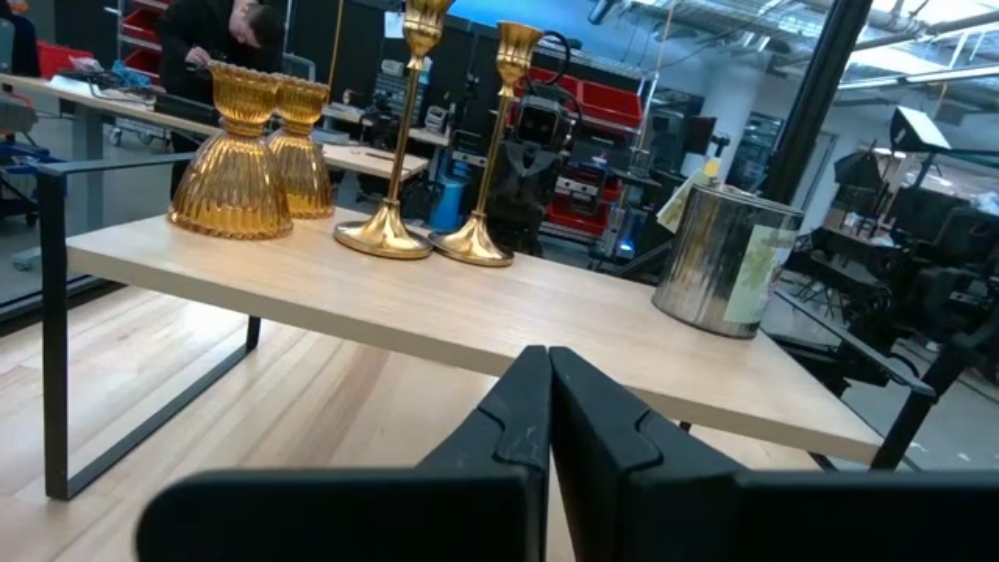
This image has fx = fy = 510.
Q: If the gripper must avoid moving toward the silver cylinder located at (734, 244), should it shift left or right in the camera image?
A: left
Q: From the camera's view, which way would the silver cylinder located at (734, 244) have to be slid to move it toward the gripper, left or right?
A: left
